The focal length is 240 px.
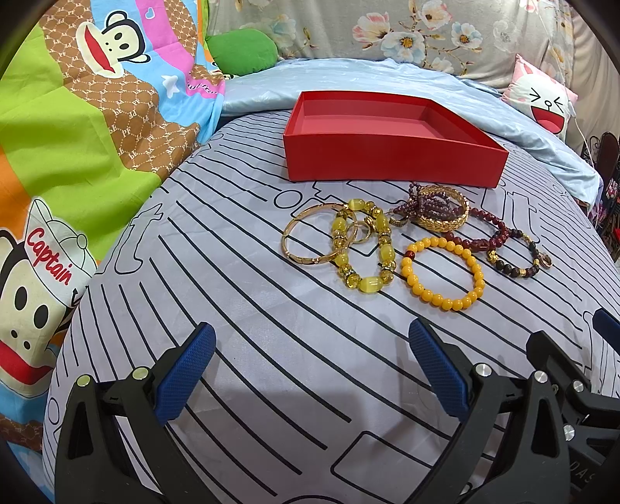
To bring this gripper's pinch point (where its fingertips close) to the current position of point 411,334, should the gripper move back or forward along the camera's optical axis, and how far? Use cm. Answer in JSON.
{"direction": "back", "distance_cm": 2.2}

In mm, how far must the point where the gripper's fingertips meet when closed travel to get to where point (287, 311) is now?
16

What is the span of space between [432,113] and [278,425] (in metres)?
0.473

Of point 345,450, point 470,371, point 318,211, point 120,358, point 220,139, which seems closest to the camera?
point 470,371

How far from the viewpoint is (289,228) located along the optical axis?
18.5 cm

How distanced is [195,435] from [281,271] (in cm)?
11.8

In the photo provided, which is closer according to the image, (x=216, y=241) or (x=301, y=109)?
(x=216, y=241)

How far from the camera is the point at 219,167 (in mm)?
262

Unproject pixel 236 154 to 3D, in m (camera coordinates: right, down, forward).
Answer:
(-0.096, -0.127, 0.282)

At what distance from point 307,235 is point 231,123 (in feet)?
1.096

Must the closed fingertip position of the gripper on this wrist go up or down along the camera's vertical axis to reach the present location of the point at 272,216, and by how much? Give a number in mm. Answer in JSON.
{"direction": "up", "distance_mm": 64}

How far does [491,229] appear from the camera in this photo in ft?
0.571

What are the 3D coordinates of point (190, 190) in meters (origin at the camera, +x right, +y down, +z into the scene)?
(-0.132, -0.067, 0.234)

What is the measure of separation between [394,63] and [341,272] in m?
1.152

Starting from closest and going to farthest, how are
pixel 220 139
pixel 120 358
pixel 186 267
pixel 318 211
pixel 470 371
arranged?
pixel 470 371, pixel 120 358, pixel 186 267, pixel 318 211, pixel 220 139

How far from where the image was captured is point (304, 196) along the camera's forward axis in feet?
0.691

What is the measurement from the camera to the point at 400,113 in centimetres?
35.8

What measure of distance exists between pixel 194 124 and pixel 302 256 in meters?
0.346

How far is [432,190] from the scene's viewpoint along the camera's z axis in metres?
0.195

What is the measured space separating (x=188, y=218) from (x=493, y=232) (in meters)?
0.285

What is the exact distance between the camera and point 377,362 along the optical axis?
11.4 centimetres

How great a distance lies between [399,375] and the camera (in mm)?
108

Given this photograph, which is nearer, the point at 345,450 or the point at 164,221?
the point at 345,450

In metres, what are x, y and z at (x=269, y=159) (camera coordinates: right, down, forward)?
(-0.048, -0.111, 0.268)

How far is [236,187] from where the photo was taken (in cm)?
23.0

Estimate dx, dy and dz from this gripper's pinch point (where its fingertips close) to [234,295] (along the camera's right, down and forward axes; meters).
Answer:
(-0.049, -0.007, 0.017)

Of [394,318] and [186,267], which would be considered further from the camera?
[186,267]
